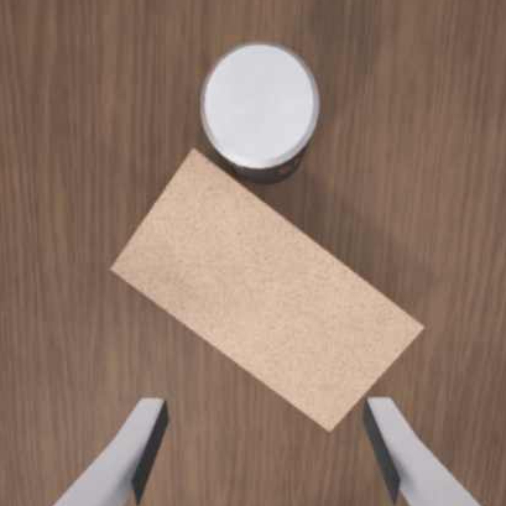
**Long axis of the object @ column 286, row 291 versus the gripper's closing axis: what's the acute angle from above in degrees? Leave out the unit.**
38

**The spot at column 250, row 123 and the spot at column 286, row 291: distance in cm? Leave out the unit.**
13.6

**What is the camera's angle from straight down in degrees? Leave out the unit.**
8

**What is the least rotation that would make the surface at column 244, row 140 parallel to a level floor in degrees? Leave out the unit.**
0

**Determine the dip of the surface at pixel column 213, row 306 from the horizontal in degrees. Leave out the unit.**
0

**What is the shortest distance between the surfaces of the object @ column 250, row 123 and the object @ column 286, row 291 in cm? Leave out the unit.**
0.7

